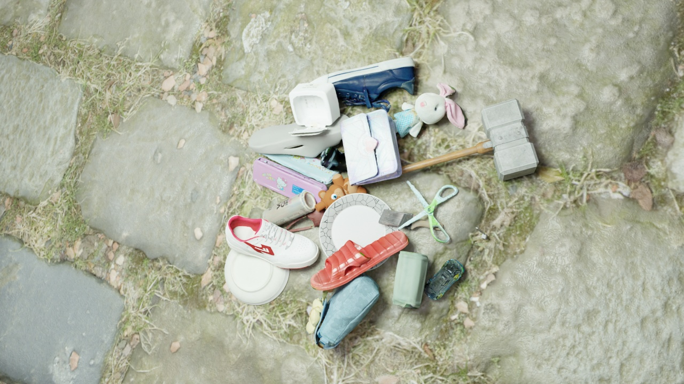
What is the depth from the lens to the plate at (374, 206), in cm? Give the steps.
Edges: (318, 235), (390, 207)
Physical size across the view ≈ 18.3 cm
Apparent size = √((390 - 318)² + (235 - 207)²) = 77 px
Focal length ≈ 490 px
Depth = focal length × physical size / apparent size = 490 × 18.3 / 77 = 116.5 cm
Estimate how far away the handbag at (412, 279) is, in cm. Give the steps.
Edges: (414, 252), (405, 307)
Physical size across the view ≈ 12.6 cm
Apparent size = √((414 - 405)² + (307 - 252)²) = 56 px
Depth = focal length × physical size / apparent size = 490 × 12.6 / 56 = 110.2 cm
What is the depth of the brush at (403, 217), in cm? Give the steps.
Edges: (380, 216), (429, 225)
Physical size across the view ≈ 11.7 cm
Apparent size = √((429 - 380)² + (225 - 216)²) = 50 px
Depth = focal length × physical size / apparent size = 490 × 11.7 / 50 = 114.7 cm
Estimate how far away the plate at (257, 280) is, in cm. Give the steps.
Edges: (224, 268), (285, 286)
Physical size across the view ≈ 16.3 cm
Apparent size = √((285 - 224)² + (286 - 268)²) = 64 px
Depth = focal length × physical size / apparent size = 490 × 16.3 / 64 = 124.8 cm
